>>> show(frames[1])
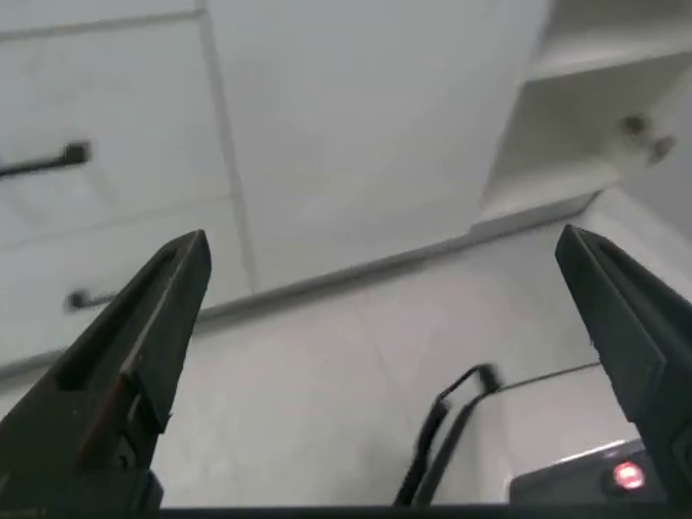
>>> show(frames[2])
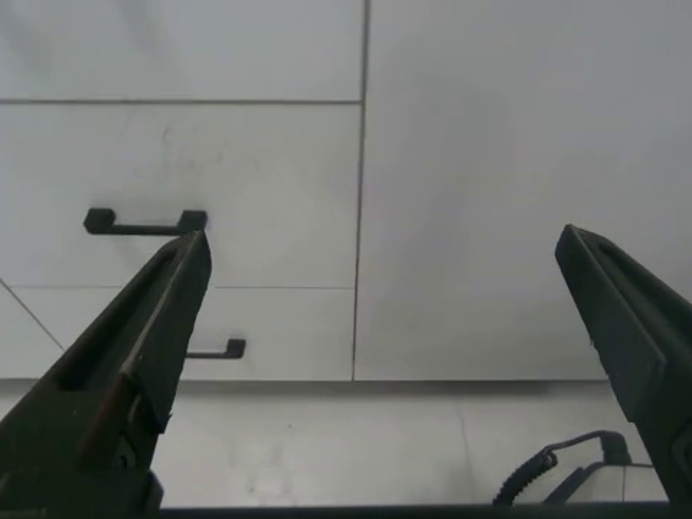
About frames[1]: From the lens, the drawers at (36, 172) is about 465 millimetres away.
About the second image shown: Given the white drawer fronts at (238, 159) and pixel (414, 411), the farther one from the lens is pixel (414, 411).
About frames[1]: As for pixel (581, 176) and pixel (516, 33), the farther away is pixel (581, 176).
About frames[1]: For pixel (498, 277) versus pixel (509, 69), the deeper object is pixel (498, 277).
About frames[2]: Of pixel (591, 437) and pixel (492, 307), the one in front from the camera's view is pixel (492, 307).
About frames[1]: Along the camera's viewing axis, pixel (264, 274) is 709 millimetres out.
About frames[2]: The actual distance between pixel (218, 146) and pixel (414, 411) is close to 545 millimetres.
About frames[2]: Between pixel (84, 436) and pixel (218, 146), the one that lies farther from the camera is pixel (218, 146).
